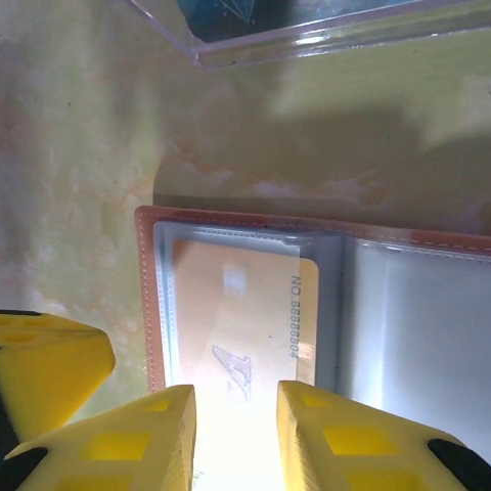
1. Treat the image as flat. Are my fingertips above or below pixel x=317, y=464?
The fingertips appear above pixel x=317, y=464 in the image.
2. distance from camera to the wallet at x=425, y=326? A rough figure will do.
It's about 0.09m away.
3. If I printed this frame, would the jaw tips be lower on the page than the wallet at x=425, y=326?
Yes.
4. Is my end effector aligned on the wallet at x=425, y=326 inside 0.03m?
No
